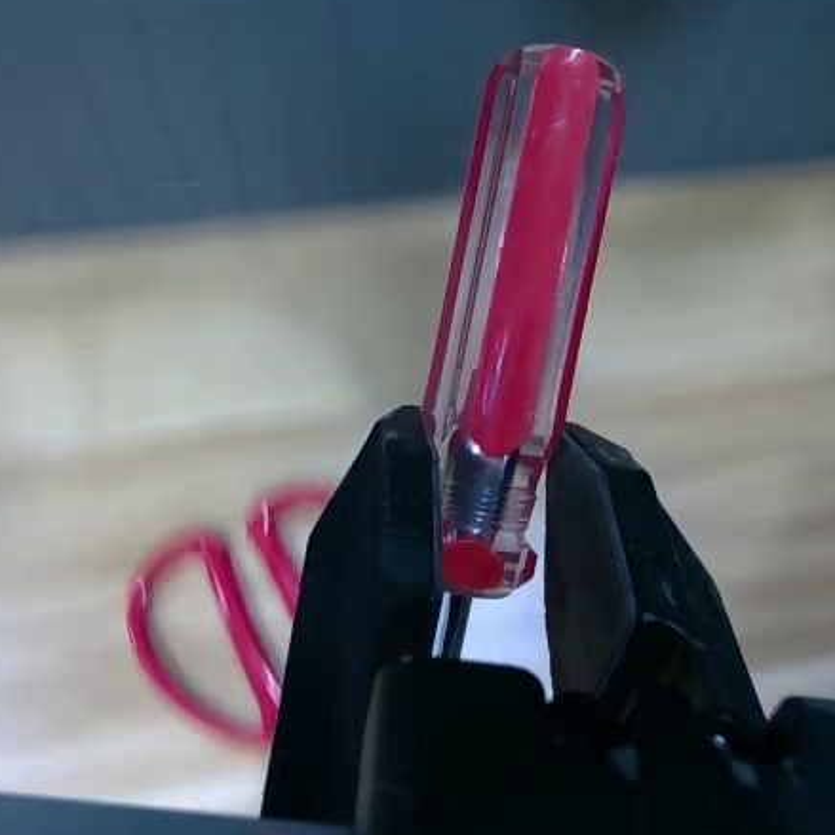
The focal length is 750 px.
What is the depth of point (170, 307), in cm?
35.8
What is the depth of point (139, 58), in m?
0.256
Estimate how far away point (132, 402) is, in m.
0.335
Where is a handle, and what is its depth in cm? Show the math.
Position in the image: (520, 286)
Edges: (443, 307), (581, 335)
Span in pixels = sqrt((581 - 443)**2 + (335 - 307)**2) = 141 px
Physical span ~ 2.4 cm
Distance from the camera = focal length * physical span / span in pixels = 750 * 2.4 / 141 = 12.8 cm
